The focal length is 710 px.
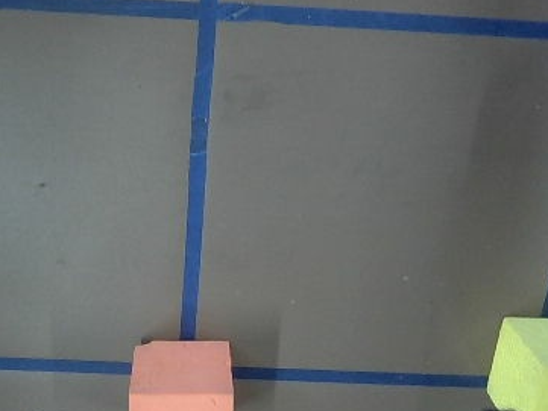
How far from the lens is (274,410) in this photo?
1.614ft

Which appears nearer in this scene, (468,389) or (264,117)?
(264,117)

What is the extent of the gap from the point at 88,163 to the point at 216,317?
0.13 metres

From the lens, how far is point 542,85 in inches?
16.58

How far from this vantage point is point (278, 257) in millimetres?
448

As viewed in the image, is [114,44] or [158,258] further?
[158,258]

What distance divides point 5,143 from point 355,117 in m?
0.21

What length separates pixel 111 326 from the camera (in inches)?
17.96

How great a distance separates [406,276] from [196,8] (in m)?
0.21

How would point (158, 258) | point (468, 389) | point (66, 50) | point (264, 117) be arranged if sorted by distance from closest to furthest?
1. point (66, 50)
2. point (264, 117)
3. point (158, 258)
4. point (468, 389)

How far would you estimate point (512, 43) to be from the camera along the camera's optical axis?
0.41m

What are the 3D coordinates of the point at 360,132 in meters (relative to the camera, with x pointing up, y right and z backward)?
(0.043, 0.051, -0.422)

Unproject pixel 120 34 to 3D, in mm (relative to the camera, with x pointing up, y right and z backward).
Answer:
(96, -85, -386)

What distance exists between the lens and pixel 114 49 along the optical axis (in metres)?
0.39

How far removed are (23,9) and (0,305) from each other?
0.618 ft

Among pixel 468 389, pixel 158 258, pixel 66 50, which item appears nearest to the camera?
pixel 66 50

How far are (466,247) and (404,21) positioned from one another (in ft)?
0.49

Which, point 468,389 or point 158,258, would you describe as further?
point 468,389

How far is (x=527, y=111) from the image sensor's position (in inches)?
16.79

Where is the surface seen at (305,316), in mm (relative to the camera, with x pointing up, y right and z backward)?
(-72, 20, -466)

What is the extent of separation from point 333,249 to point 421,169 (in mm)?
73

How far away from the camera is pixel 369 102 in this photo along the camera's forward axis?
415 mm

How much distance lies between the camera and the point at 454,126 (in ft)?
1.40
